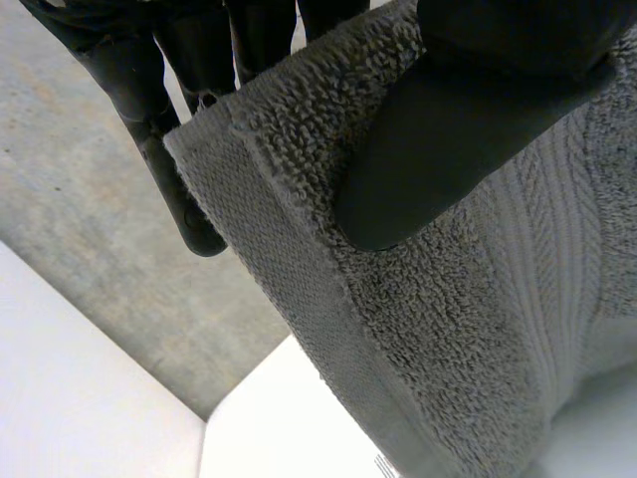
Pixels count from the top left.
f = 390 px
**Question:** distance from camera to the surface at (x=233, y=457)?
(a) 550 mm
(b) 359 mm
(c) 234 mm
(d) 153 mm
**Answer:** a

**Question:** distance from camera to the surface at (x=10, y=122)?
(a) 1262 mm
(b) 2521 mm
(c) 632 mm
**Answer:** c

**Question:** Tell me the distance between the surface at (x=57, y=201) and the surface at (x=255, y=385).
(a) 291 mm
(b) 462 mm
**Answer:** b

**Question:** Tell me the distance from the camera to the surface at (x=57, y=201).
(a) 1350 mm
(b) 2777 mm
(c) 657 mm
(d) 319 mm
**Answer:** c

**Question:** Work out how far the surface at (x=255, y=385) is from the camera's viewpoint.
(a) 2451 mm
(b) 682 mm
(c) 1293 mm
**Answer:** b

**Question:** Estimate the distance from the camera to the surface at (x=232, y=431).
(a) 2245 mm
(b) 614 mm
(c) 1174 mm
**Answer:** b

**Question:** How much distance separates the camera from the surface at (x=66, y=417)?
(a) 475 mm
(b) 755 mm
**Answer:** a

